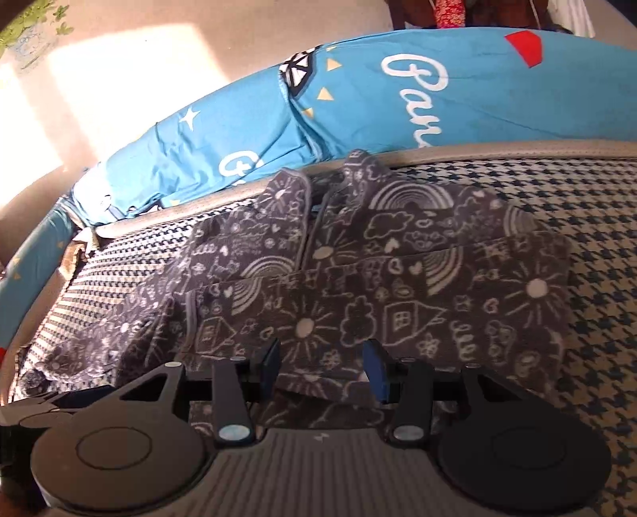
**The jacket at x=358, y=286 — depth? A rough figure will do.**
24cm

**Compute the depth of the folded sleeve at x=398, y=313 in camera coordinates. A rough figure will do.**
21cm

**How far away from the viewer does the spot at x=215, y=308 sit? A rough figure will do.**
28cm

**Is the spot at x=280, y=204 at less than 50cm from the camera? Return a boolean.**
true

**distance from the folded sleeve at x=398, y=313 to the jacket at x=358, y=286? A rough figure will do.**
4cm

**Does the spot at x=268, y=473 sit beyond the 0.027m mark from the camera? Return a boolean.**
true

